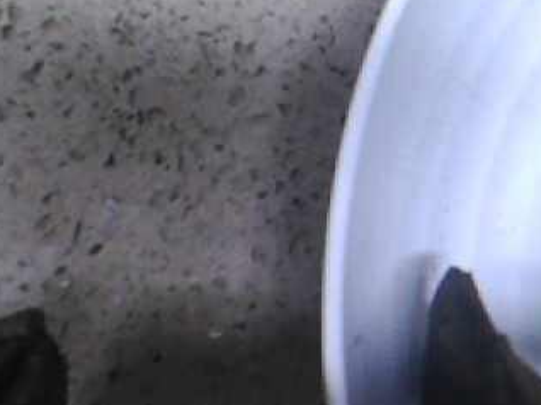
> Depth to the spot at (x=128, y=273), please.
Approximately 13.8 cm.
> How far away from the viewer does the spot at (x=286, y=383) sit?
It's roughly 13.9 cm from the lens.
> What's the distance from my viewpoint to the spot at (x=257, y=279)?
14.1 cm from the camera.
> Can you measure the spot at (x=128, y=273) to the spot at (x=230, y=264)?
Somewhere around 1.7 cm.
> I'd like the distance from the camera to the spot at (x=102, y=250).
The camera is 13.8 cm from the spot at (x=102, y=250).
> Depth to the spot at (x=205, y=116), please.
That's 14.4 cm.
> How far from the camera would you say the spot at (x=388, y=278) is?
About 12.7 cm.
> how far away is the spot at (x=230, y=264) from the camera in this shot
Depth: 14.1 cm.
